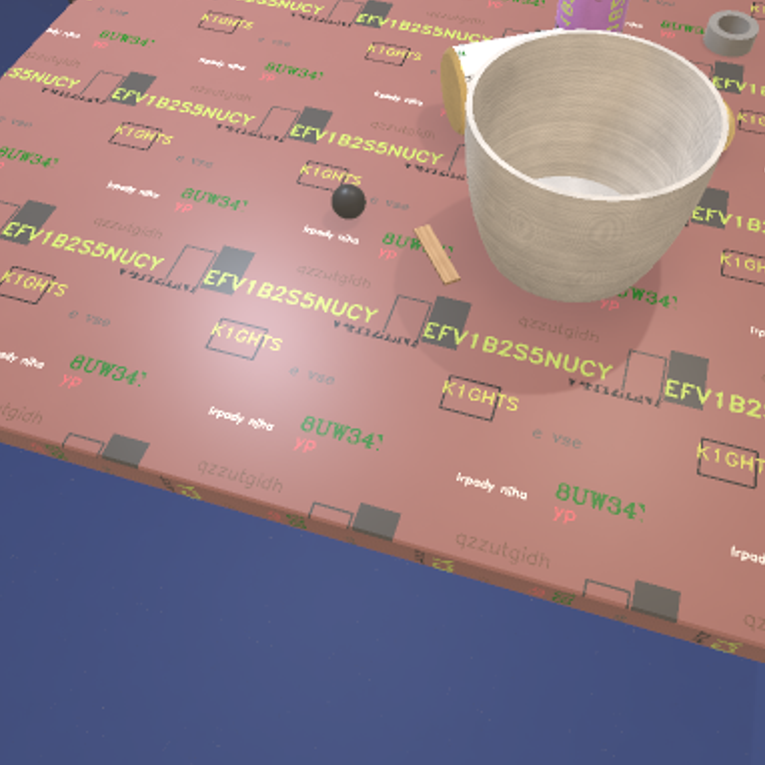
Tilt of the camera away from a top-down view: 32°
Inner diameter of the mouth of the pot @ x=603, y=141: 0.170 meters
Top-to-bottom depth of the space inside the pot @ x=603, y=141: 0.125 meters
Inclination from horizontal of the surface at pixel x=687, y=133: 86°
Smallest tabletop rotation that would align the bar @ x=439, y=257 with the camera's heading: 17°
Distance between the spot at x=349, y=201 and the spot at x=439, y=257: 0.086 meters
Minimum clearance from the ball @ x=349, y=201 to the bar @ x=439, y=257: 0.044 meters
